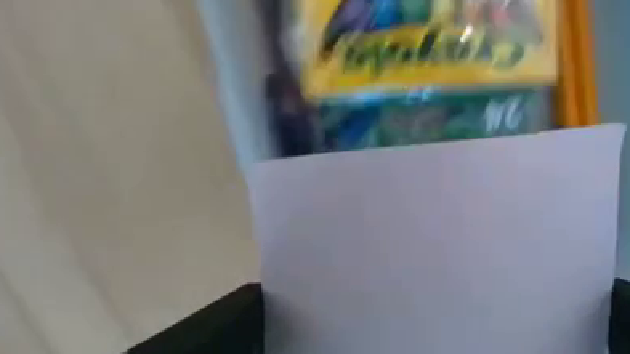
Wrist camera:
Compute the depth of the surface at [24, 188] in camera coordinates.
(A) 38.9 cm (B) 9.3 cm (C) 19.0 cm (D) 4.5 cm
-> (C)
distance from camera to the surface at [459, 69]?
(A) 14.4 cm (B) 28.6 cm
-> (A)
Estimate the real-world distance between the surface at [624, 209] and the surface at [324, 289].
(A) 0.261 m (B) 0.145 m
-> (B)
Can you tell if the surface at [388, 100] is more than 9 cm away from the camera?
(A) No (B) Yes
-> (B)
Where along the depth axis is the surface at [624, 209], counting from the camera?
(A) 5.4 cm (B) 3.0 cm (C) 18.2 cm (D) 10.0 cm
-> (C)
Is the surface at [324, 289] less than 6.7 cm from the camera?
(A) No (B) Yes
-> (A)
